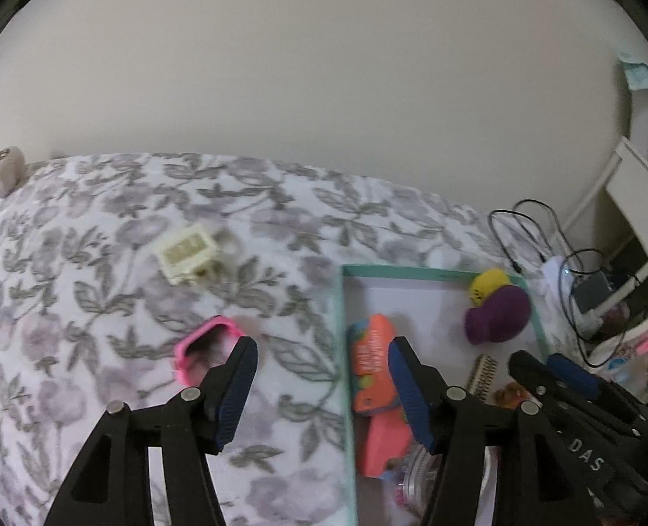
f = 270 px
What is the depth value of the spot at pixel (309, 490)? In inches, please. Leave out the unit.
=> 5.2
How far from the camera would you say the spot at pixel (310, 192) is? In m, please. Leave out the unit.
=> 0.305
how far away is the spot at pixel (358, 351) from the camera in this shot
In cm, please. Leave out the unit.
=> 17.7
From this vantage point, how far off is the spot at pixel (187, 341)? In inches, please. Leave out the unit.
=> 6.5
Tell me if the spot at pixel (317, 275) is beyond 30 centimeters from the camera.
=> nope
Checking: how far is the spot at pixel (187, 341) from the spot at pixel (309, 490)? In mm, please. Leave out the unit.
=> 135
